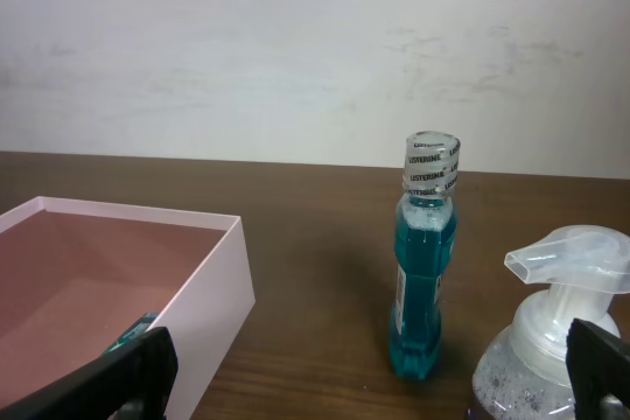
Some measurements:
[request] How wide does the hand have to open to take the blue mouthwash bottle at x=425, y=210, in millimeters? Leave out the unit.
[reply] 32
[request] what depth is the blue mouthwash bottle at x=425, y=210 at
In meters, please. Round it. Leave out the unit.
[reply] 0.22
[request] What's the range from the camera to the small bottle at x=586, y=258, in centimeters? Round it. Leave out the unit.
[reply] 14
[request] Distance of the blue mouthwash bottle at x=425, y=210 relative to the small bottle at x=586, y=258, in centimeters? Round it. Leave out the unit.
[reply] 9
